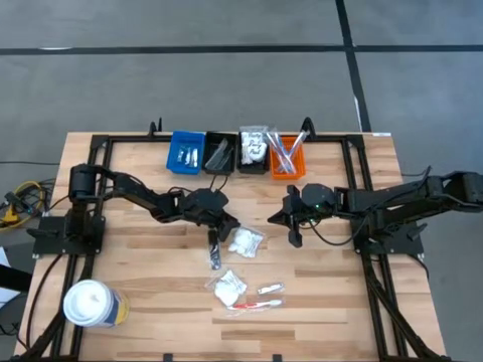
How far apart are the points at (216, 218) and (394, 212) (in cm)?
49.3
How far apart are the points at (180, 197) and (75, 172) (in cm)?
29.2
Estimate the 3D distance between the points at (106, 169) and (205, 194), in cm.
27.1
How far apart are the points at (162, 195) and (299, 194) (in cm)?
40.4
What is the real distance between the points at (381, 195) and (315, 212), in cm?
17.1
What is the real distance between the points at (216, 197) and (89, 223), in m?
0.37
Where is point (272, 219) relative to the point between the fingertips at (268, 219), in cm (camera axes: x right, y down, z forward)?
0.9, -0.2, -1.9
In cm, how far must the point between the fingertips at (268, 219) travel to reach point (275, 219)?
3.2
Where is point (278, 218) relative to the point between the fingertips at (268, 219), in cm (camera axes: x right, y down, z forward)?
2.5, -0.7, -3.4
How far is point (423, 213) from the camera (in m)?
0.79
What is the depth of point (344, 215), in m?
0.81
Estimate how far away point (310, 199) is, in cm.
80.4
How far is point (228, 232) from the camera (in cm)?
91.5
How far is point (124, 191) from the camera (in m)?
0.73
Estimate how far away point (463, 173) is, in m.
0.71
